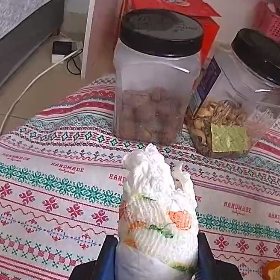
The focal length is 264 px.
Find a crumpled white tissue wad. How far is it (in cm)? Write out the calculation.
Pixel: (157, 237)
Endpoints: (117, 245), (198, 250)
Span in pixels = sqrt((198 - 117)^2 + (250 - 245)^2) = 81 px
Actual span: about 3.3 cm
Distance = focal length * actual span / span in pixels = 264 * 3.3 / 81 = 10.8 cm
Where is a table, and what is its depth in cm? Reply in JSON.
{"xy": [24, 220], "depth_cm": 25.0}
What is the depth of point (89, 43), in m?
0.706
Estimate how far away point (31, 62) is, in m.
0.786
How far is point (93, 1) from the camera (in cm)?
59.8
